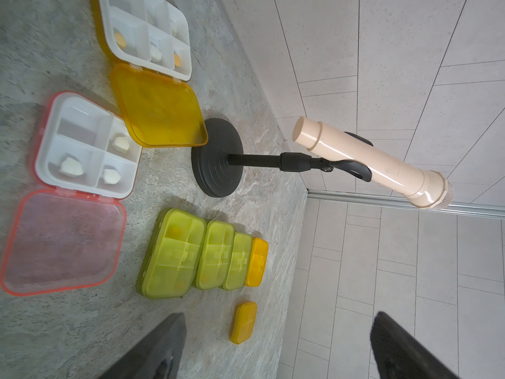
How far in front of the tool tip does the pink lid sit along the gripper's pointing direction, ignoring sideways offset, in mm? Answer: 69
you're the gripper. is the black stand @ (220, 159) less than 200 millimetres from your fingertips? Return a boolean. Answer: False
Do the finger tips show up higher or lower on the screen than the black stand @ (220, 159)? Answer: Lower
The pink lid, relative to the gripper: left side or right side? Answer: left
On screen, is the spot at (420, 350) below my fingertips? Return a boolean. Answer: True
